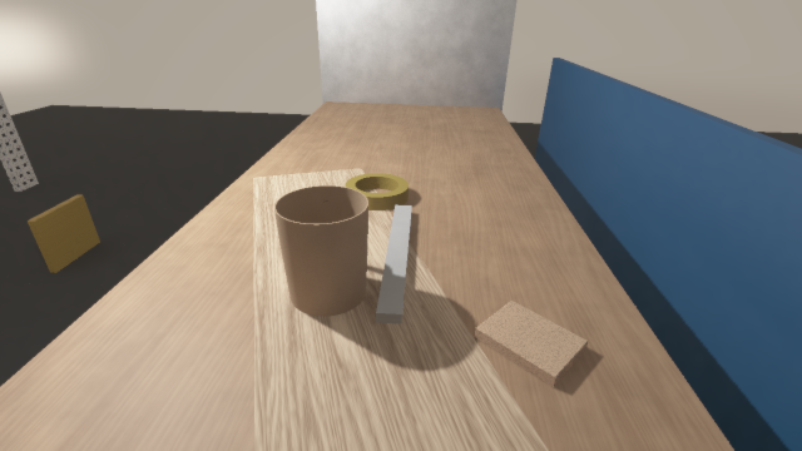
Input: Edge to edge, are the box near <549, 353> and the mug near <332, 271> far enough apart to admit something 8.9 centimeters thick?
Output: yes
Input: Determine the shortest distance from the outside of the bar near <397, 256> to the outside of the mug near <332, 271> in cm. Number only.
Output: 1.7
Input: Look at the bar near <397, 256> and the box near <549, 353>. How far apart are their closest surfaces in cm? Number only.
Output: 7.6
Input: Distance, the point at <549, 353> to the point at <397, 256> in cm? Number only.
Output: 21.8
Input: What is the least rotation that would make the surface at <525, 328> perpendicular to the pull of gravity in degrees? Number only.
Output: 0
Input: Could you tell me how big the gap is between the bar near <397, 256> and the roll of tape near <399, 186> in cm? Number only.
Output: 1.2
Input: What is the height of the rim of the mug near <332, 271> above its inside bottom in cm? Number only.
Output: 11.0
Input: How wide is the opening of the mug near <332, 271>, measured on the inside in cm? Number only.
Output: 9.3
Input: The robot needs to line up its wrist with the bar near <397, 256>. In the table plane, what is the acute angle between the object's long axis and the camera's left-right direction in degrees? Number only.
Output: 86
